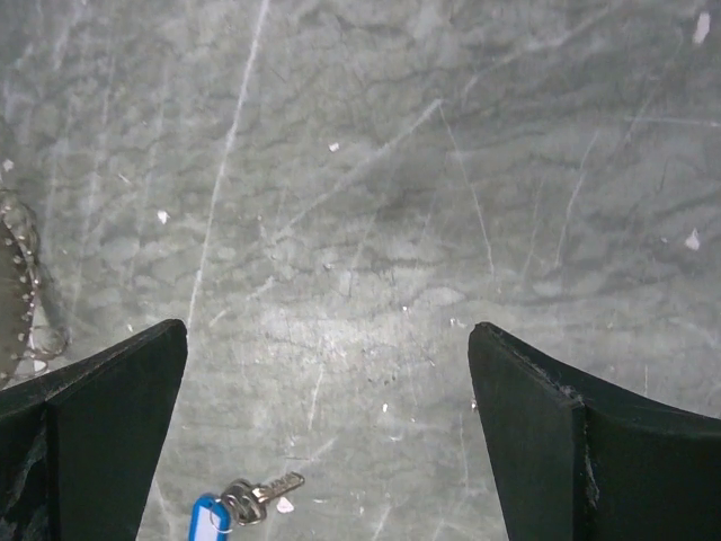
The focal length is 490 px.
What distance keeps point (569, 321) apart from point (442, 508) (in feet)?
0.339

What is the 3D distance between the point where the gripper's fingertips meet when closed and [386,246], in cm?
6.5

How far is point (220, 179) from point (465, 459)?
0.166 m

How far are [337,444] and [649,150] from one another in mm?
177

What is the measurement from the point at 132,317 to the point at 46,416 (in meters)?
0.196

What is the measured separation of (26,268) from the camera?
27.9cm

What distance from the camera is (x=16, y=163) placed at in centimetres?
26.8

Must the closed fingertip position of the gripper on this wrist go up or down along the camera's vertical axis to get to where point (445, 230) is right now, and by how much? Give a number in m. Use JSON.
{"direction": "up", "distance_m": 0.034}

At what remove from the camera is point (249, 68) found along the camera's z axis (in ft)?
0.682

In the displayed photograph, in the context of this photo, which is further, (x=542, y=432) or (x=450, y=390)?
(x=450, y=390)

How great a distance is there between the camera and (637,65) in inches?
6.38

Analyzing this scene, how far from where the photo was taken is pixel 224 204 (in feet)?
0.742

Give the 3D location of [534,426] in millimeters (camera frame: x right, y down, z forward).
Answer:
(34, 31, 98)

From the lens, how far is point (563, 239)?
181 mm

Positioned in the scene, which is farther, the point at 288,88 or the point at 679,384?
the point at 288,88

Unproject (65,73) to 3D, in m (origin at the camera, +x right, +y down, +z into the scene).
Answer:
(-0.151, -0.101, 0.243)

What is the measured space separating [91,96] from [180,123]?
56 mm

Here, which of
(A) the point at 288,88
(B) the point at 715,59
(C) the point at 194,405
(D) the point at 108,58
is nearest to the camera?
(B) the point at 715,59

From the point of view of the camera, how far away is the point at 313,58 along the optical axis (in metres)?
0.198

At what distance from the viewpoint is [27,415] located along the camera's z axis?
0.075m

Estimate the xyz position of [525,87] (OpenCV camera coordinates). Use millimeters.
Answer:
(58, -65, 174)

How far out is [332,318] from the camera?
0.219m

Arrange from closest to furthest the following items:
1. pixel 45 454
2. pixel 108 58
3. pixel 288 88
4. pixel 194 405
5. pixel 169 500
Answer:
pixel 45 454 → pixel 288 88 → pixel 108 58 → pixel 194 405 → pixel 169 500

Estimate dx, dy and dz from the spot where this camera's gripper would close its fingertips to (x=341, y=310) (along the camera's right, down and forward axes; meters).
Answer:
(0.002, 0.000, 0.068)

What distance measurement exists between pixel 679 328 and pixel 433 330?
0.088 m

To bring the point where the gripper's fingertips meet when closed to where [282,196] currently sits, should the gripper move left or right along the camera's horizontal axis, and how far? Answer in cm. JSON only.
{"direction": "left", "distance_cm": 2.4}
